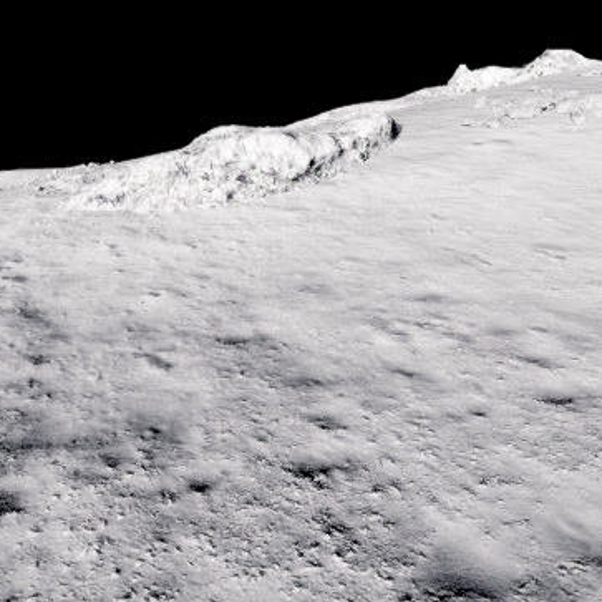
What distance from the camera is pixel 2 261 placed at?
18.0 meters

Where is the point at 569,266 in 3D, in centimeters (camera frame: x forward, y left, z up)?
(1297, -669, 92)

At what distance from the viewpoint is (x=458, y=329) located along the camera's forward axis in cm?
1067

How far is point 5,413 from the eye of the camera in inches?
345

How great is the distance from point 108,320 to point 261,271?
4.13 meters

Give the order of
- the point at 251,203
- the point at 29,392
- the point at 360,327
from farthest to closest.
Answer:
the point at 251,203 > the point at 360,327 > the point at 29,392

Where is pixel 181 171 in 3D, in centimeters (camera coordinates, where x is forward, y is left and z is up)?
(2146, 490, 542)

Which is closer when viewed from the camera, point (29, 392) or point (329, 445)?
point (329, 445)

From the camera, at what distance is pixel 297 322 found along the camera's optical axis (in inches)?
450

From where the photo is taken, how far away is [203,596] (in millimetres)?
5513

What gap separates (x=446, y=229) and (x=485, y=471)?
10.2 m

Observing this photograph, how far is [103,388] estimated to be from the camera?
932 centimetres

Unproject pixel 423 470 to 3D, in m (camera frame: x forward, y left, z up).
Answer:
(7.09, -1.57, -2.08)

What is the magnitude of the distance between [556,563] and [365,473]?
2261 mm

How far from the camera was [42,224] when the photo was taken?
2234cm

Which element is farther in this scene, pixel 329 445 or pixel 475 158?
pixel 475 158

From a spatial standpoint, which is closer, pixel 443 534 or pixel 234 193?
pixel 443 534

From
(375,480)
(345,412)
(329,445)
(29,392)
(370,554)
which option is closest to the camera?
(370,554)

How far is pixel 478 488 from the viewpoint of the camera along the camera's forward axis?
6761mm

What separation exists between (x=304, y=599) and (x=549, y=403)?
4938mm

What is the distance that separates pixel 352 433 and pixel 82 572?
11.9ft

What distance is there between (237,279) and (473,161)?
488 inches

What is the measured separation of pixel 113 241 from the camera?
1865 cm
